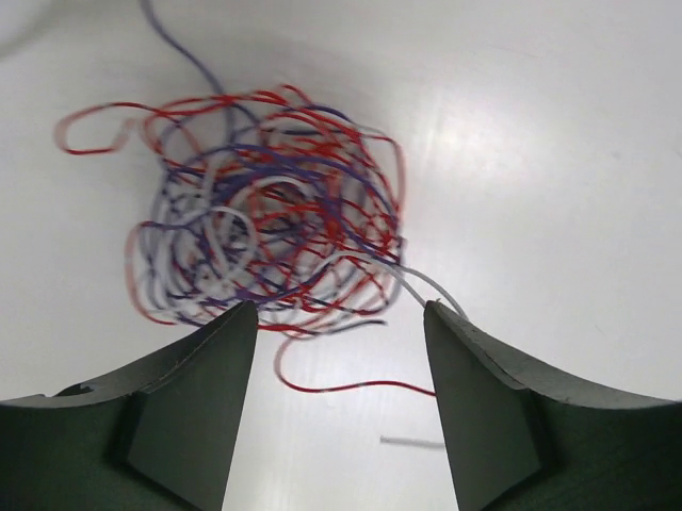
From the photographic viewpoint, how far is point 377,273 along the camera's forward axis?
0.706 ft

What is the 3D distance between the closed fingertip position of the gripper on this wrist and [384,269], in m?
0.073

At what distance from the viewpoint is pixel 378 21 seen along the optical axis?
16.5 cm

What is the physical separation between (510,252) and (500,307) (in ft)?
0.106

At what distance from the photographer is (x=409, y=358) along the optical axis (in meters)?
0.239

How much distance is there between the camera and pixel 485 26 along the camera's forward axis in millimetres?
166

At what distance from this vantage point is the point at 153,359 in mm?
94

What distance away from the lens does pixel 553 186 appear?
195mm

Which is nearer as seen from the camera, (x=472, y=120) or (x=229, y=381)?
(x=229, y=381)

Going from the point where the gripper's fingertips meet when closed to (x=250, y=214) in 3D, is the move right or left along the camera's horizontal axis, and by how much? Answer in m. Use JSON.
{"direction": "left", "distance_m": 0.034}

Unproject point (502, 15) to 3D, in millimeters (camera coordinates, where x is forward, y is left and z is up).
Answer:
(164, -71, 101)

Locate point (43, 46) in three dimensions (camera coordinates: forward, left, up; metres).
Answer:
(0.167, 0.113, 0.088)

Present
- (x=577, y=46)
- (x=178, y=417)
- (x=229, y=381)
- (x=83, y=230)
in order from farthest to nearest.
1. (x=83, y=230)
2. (x=577, y=46)
3. (x=229, y=381)
4. (x=178, y=417)

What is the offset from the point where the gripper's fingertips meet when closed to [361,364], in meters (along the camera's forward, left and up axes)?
(0.091, -0.021, -0.039)

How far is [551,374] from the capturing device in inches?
3.17

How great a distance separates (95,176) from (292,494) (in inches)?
9.39

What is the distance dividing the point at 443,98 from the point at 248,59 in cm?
8.4

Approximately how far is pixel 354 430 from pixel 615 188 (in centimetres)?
19.9

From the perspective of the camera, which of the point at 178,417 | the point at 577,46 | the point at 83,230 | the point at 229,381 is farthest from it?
the point at 83,230

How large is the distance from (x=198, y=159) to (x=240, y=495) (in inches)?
9.18

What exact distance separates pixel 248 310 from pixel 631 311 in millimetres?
215

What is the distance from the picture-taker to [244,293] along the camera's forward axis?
0.685 ft

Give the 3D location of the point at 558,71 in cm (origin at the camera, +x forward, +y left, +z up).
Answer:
(17.3, -9.9, 8.3)

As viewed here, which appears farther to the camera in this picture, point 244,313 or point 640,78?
point 640,78

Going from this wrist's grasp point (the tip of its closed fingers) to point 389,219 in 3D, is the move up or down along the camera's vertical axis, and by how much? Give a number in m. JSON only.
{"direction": "up", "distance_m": 0.040}

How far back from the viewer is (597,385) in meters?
0.074

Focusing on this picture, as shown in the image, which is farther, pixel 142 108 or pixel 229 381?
pixel 142 108
